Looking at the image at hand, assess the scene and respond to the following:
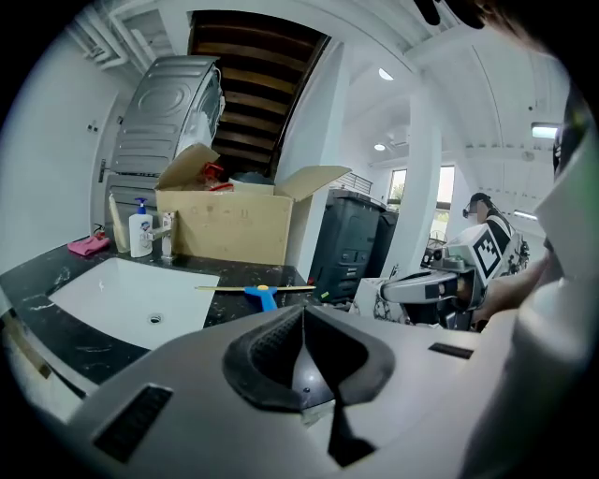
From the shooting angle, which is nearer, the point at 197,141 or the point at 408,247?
the point at 197,141

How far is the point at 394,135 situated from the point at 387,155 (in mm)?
1577

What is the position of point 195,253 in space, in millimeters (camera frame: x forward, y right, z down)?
(474, -409, 59)

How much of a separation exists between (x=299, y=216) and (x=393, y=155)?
7798 mm

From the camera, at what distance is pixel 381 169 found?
6580 millimetres

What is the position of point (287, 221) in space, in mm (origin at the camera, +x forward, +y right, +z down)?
(521, -46, -63)

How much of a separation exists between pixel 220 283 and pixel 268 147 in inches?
79.81

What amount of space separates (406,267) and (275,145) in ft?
6.941

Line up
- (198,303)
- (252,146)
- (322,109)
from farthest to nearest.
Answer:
(252,146) > (322,109) > (198,303)

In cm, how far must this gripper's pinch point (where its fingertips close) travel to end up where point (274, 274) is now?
41.1

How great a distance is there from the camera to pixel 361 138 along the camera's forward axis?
221.90 inches

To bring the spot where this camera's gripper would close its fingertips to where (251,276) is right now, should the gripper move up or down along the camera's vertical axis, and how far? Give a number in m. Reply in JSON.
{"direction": "down", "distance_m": 0.075}

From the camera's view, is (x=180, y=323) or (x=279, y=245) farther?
(x=279, y=245)

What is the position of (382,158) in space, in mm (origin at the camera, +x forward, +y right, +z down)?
(6162, 4258, -4134)

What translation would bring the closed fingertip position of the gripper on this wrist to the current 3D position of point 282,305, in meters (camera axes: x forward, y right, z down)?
(0.228, -0.054, 0.119)

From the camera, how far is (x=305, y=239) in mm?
834

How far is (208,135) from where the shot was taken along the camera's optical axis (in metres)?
0.776

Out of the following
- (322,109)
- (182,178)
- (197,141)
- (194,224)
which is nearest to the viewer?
(194,224)

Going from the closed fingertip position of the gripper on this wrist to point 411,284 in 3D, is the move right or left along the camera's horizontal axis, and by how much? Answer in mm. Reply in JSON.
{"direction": "right", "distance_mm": 134}

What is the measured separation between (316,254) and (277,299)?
2.564 feet

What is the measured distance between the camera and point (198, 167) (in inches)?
23.56

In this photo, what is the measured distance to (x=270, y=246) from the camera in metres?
0.541

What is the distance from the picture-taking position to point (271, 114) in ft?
4.497

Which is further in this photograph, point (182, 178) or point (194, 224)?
point (182, 178)

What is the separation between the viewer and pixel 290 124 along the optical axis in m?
1.865

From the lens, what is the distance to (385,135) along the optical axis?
4.796 meters

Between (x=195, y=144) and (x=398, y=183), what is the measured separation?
28.247 feet
